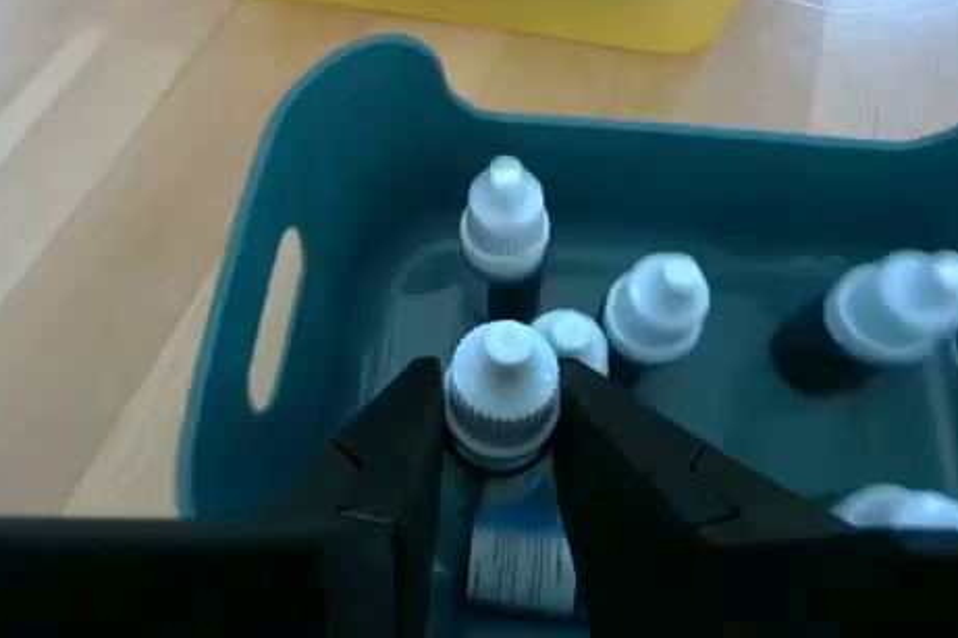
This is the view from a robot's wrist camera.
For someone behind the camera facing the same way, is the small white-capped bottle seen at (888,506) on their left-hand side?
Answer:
No
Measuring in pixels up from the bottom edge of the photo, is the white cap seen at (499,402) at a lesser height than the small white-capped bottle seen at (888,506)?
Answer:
No
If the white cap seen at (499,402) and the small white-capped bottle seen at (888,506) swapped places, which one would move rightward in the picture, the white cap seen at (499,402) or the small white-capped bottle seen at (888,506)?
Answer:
The white cap
